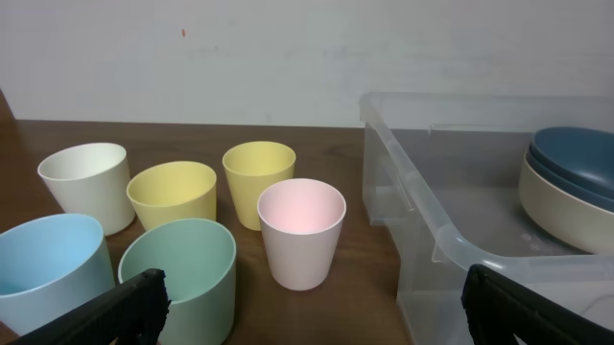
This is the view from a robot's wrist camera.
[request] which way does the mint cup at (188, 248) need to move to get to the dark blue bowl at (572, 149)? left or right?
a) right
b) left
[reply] a) right
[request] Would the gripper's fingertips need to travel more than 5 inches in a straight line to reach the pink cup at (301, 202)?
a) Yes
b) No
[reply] a) Yes
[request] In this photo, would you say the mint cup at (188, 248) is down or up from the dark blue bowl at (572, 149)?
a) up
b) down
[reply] b) down
